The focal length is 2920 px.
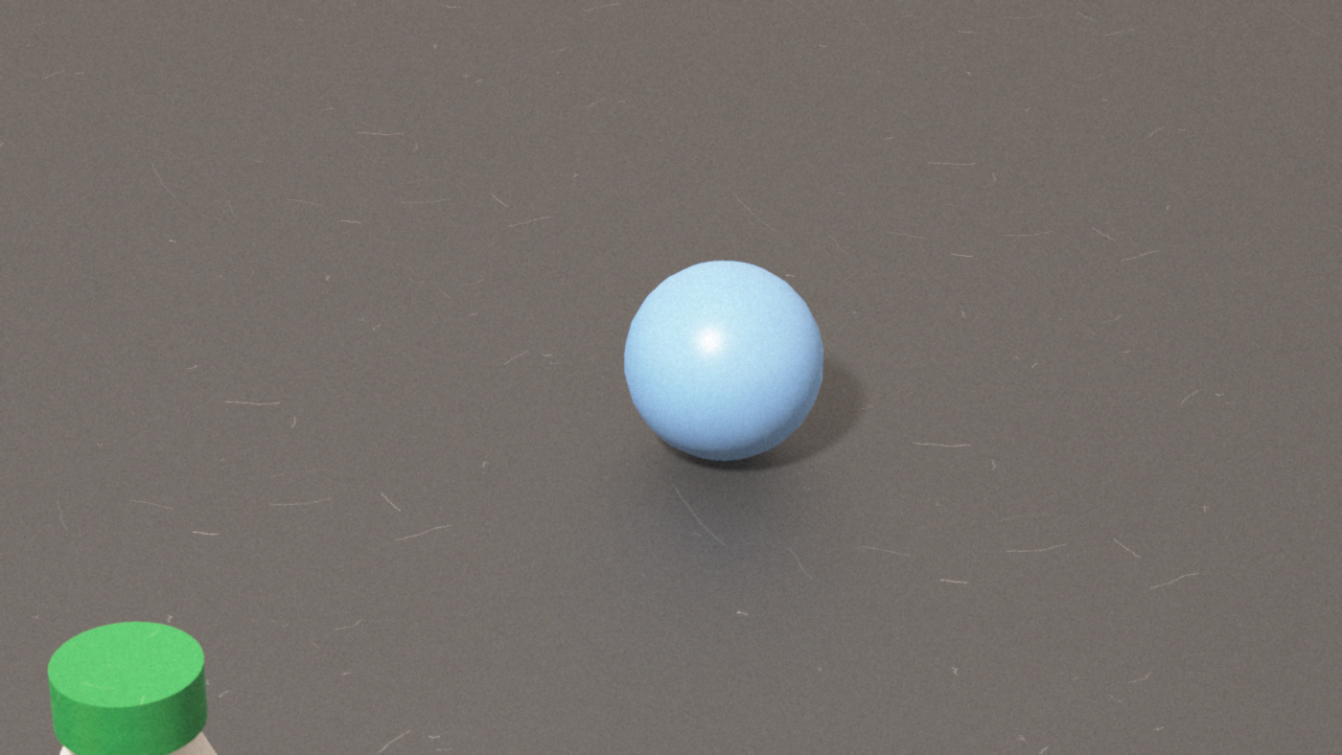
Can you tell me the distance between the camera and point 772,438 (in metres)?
0.96

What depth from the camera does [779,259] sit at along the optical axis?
3.685ft

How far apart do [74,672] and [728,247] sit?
23.32 inches

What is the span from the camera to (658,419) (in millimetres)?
960

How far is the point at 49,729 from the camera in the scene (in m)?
0.84

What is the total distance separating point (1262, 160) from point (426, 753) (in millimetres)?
534

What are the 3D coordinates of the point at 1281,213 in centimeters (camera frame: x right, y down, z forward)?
(24.4, -6.6, 116.7)

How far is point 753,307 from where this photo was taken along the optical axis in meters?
0.95

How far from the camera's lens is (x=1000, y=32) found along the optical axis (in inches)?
52.75

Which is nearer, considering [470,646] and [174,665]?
[174,665]

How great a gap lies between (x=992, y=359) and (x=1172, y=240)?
132 mm

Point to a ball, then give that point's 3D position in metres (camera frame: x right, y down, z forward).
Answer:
(724, 360), at (0.017, -0.005, 0.942)

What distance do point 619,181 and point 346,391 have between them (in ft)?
0.67

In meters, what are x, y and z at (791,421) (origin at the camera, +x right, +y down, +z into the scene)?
(0.040, 0.014, 0.960)

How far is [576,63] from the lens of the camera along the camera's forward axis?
4.258 ft

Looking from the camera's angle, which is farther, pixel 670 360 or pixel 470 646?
pixel 670 360

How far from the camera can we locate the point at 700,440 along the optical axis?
0.96 m

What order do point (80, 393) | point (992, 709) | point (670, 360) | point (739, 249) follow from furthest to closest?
point (739, 249)
point (80, 393)
point (670, 360)
point (992, 709)
